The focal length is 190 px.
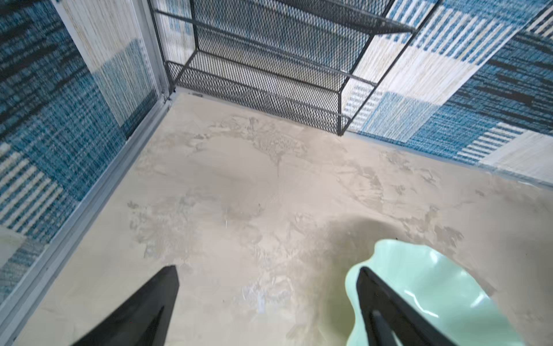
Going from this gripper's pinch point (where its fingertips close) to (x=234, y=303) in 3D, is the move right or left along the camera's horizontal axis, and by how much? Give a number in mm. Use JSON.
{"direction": "left", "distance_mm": 43}

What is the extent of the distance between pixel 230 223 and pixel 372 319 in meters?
0.256

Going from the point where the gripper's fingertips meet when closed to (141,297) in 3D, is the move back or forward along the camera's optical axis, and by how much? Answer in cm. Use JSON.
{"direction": "back", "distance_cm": 1.9}

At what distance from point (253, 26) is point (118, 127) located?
0.327m

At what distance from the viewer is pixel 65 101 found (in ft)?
0.908

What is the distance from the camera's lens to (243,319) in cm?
25.1

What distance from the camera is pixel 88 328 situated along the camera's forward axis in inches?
8.75

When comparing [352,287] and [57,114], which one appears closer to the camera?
[352,287]

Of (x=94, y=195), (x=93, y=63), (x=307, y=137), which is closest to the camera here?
(x=93, y=63)

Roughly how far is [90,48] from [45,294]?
0.317m

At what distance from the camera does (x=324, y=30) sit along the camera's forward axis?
36.3cm

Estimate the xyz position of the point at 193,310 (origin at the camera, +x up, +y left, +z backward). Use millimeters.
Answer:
(-171, 93, -247)

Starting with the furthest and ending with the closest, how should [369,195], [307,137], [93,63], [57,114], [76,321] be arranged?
[307,137] > [369,195] > [93,63] > [57,114] > [76,321]

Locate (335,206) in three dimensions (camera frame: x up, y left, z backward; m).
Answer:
(-0.070, -0.130, -0.368)

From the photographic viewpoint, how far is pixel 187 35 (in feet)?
1.300

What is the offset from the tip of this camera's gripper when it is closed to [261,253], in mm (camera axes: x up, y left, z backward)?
(-74, 7, -205)

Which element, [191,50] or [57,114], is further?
[191,50]

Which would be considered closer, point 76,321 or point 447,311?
point 76,321

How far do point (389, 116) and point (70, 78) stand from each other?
617 mm

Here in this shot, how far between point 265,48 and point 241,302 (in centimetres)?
42.5

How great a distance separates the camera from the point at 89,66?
30.0 centimetres

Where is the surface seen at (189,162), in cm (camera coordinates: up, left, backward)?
(0.8, 14.5, -36.4)

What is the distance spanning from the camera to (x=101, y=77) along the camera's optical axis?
0.325 meters

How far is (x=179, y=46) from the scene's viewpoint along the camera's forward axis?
41.2cm

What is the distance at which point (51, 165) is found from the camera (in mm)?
278

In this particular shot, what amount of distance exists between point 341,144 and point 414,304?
0.993 ft

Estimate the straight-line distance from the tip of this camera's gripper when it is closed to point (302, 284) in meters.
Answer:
0.227
